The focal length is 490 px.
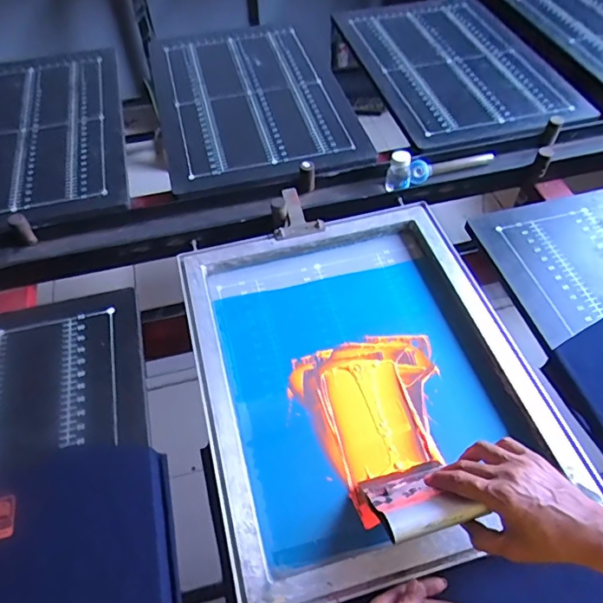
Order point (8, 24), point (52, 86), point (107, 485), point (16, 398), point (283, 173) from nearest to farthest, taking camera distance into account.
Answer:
1. point (107, 485)
2. point (16, 398)
3. point (283, 173)
4. point (52, 86)
5. point (8, 24)

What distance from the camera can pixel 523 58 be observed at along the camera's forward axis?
1.09 m

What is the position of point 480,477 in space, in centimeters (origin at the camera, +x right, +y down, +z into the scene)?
(16.7, 16.5, 46.0)

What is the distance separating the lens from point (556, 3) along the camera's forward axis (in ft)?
4.02

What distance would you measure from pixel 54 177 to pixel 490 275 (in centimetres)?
79.3

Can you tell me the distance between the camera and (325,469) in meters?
0.59

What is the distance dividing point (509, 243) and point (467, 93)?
413mm

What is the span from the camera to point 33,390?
651 mm

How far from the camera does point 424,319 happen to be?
0.71m

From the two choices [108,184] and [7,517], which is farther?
[108,184]

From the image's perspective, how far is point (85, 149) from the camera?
95.7cm

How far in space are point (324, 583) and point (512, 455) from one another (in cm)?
22.7

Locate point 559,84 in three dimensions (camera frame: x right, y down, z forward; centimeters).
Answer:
(52.9, -44.5, 102.9)

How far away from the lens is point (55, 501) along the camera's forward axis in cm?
57.7

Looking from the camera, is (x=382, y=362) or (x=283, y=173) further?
(x=283, y=173)

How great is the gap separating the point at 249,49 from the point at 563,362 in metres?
0.95

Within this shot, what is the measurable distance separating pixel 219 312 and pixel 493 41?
928 millimetres

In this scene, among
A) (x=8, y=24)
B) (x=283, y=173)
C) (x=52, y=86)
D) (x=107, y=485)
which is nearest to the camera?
(x=107, y=485)

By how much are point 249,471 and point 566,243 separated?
1.960ft

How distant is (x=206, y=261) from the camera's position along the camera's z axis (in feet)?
2.49

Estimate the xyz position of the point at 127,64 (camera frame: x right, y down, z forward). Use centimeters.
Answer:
(-74.9, -101.9, 214.0)

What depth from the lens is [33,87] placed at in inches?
42.62

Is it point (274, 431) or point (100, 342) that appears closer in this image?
point (274, 431)
